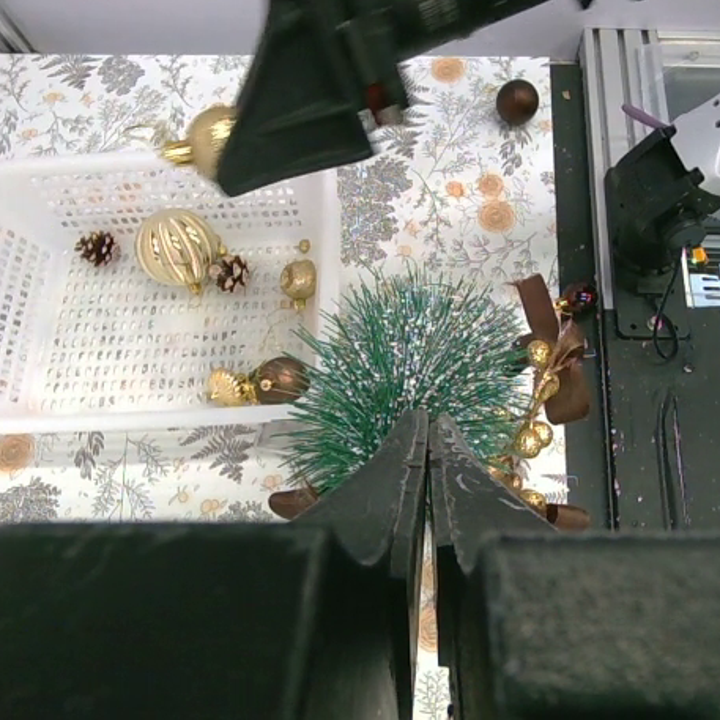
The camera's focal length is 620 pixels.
if the hand moves 200 millimetres straight ahead, does it still fall short of the gold ball located at (538, 350)
No
The gold ball located at (538, 350) left of the gripper?
No
